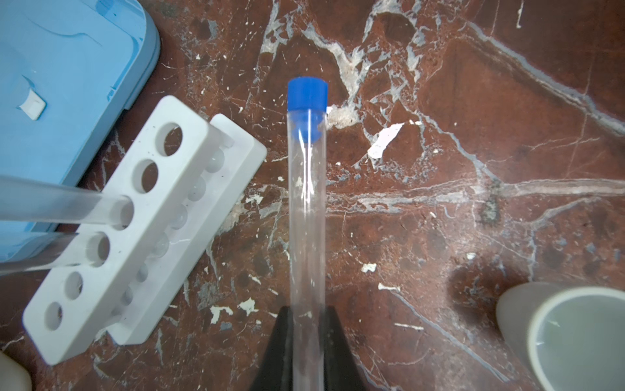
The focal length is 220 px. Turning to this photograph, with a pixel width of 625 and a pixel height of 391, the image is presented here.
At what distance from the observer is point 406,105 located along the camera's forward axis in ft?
0.46

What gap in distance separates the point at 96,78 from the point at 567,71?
1.110 ft

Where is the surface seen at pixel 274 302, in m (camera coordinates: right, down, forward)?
(-0.024, 0.065, 0.140)

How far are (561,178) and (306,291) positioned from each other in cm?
14.6

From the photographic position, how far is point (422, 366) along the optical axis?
0.12 meters

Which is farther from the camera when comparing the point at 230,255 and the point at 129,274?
the point at 230,255

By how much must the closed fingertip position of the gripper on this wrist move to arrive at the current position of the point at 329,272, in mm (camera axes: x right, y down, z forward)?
(12, -6, 42)

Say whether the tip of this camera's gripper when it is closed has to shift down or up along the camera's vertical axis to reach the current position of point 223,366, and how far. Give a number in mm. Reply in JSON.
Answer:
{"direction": "down", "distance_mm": 53}

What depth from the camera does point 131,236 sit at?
11.0 cm

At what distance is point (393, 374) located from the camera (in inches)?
4.80

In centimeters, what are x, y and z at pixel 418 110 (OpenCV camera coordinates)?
(6.7, -4.9, 13.7)

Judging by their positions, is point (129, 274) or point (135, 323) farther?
point (135, 323)

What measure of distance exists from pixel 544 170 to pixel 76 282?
26.1 centimetres

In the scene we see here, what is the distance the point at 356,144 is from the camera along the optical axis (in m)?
0.14

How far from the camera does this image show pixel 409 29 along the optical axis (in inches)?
5.69

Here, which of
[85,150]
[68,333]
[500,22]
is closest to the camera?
[68,333]

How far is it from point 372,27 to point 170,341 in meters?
0.25

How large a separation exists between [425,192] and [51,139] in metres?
0.30

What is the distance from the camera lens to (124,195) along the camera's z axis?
0.12 meters

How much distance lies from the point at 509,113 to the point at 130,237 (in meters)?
0.22

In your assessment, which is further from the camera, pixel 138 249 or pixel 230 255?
pixel 230 255

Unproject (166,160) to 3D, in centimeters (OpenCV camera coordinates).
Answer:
(-7.4, -1.6, 11.1)

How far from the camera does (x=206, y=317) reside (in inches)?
5.85

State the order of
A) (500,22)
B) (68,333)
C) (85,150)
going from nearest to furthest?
1. (68,333)
2. (500,22)
3. (85,150)

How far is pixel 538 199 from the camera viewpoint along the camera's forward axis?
118 millimetres

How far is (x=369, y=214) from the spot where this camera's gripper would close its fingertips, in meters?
0.07

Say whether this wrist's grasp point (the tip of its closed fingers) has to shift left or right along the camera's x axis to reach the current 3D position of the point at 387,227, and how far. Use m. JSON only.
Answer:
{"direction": "right", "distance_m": 0.047}
